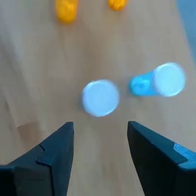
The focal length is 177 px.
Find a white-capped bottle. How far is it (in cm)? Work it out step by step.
Location: (100, 98)
Edges: (81, 98), (118, 98)
Size in the image = 118 − 81 = 37 px
Actual size ≈ 2.9 cm
Depth = focal length × actual size / size in the image = 177 × 2.9 / 37 = 13.9 cm
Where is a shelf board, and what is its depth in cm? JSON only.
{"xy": [138, 44], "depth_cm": 20.2}
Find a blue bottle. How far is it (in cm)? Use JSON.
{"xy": [156, 82], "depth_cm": 14.0}
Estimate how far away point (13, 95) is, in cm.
31.9
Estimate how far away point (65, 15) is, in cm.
17.9
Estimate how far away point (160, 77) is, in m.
0.14
